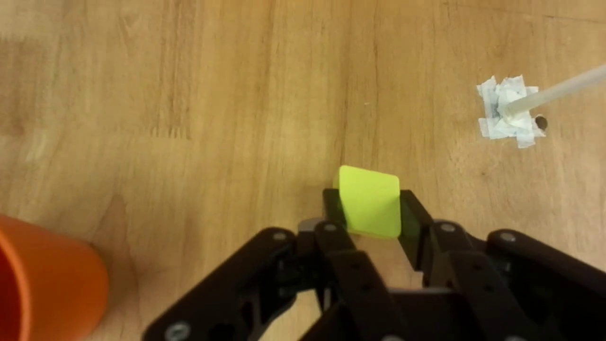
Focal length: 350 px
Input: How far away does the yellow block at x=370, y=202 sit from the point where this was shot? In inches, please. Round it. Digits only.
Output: 6
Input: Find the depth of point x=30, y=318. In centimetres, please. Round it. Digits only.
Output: 10
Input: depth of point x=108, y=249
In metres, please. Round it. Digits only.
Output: 0.18
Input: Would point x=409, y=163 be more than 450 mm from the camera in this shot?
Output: Nope
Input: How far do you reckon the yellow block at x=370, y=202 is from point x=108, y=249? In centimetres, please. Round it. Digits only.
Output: 14
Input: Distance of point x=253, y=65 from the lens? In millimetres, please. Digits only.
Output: 210
